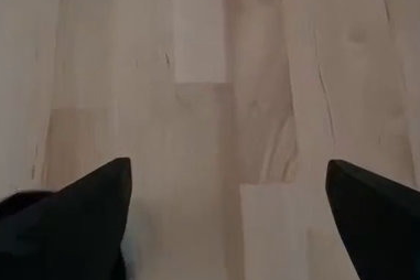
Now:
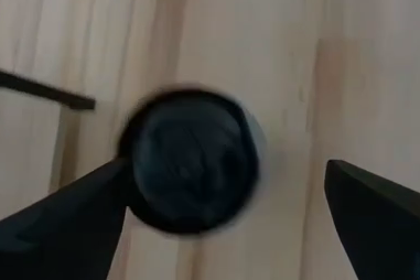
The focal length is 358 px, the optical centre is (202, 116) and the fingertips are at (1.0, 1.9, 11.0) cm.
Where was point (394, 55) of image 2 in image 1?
[122, 122]
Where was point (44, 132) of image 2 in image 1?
out of view
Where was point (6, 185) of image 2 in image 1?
out of view
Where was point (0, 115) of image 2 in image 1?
out of view
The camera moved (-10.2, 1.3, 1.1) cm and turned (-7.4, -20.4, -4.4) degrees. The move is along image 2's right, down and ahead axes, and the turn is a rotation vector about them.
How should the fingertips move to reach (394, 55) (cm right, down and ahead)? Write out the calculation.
Match in image 1: (122, 122)
Lens distortion: small
Without the rotation = (122, 122) rotated by (7.4, 20.4, 4.4) degrees = (253, 74)
Parallax in x = 253 - 394 = -141 px
Pixels from centre = 253 - 202 = 51 px
Depth = (focal length * move right - pixels from centre * move ahead) / parallax = (358 * (-10.2) - 51 * 1.1) / (-141) = (-3651.6 - 56.1) / (-141) = -3707.7 / (-141) = 26.3 cm
Right of the camera = (x - centre x) * depth / focal length = (394 - 202) * 26.3 / 358 = 14.1 cm
Down from the camera = (y - centre y) * depth / focal length = (55 - 116) * 26.3 / 358 = -4.5 cm
Offset = (right, down, depth) - fingertips = (14.1, -4.5, 26.3) - (1.0, 1.9, 11.0) = (13.1, -6.4, 15.3) cm
Between the fingers? no
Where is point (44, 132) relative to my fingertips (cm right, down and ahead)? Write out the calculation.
Match in image 1: out of view, so can't triangulate
Depth by eye: about 27.3 cm
Right of the camera = (x - centre x) * depth / focal length = (44 - 202) * 27.3 / 358 = -12.0 cm
Down from the camera = (y - centre y) * depth / focal length = (132 - 116) * 27.3 / 358 = 1.2 cm
Offset = (right, down, depth) - fingertips = (-12.0, 1.2, 27.3) - (1.0, 1.9, 11.0) = (-13.0, -0.7, 16.3) cm
Between the fingers? no
